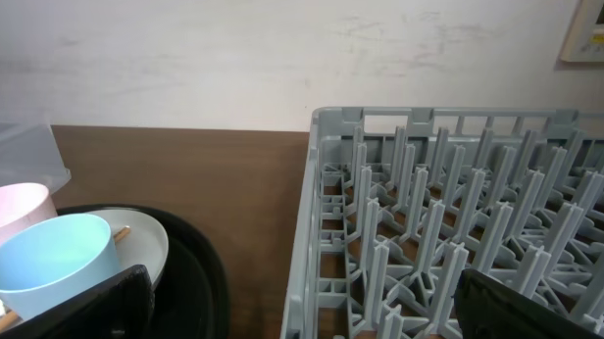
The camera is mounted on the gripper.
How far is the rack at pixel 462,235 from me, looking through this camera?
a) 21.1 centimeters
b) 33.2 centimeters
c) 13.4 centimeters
b
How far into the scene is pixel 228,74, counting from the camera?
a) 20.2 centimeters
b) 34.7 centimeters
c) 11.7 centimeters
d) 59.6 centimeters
d
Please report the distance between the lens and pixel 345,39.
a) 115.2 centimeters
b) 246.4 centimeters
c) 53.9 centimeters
c
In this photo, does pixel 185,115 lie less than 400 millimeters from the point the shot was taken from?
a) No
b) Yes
a
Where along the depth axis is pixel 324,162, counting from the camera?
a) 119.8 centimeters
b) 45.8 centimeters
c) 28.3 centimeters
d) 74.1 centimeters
b
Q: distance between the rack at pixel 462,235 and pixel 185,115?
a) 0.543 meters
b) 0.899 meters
a
